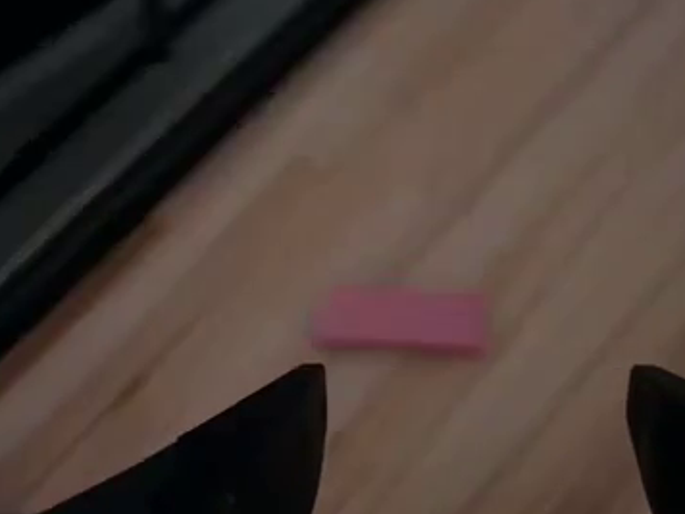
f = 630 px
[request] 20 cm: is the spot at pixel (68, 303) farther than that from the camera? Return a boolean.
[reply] true
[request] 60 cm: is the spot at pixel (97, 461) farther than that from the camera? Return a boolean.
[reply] false
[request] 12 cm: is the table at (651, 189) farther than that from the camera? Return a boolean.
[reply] true
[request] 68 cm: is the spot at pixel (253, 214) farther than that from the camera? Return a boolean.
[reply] false
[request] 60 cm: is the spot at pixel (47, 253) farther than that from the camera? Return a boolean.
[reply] false
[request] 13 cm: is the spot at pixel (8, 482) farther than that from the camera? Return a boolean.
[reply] true
